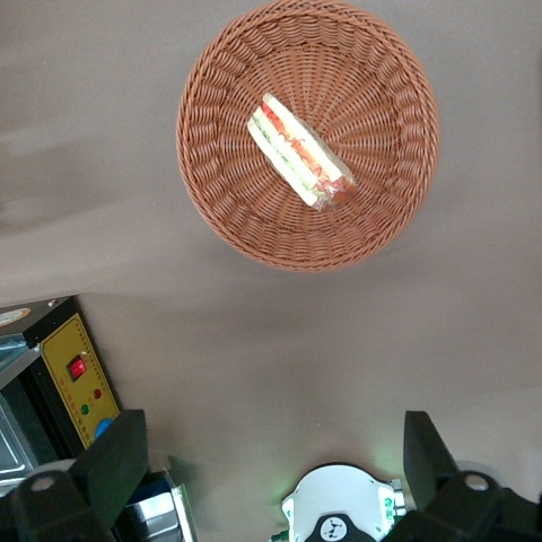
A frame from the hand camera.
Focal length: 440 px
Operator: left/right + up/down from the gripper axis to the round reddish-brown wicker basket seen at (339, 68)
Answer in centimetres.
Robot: right by 4.6 cm, up by 23.1 cm
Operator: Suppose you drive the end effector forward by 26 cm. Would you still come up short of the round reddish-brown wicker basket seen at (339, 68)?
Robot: yes
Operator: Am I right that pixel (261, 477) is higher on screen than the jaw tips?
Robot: no
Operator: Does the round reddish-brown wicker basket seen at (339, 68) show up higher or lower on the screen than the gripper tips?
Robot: higher
